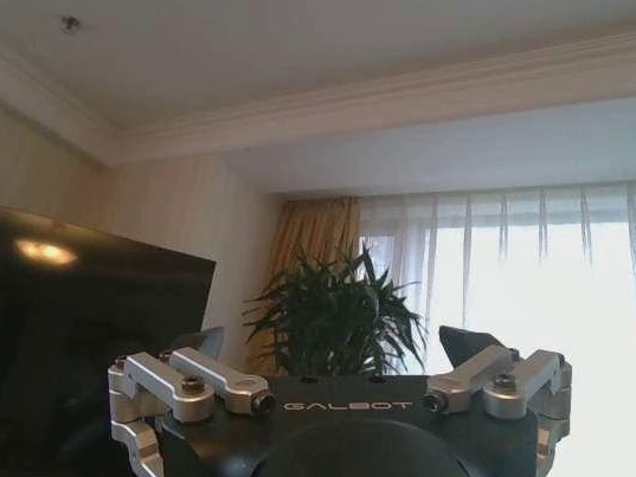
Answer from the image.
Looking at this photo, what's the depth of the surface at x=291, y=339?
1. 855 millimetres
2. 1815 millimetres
2
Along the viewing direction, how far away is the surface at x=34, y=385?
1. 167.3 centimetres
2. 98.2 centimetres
1
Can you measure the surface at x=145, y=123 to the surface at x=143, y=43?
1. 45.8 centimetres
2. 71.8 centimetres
2
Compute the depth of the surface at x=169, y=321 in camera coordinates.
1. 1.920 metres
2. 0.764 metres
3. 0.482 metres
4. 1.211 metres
1
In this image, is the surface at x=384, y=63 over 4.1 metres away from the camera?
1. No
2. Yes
1
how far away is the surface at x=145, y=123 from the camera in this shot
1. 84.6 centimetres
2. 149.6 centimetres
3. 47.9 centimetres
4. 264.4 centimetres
4
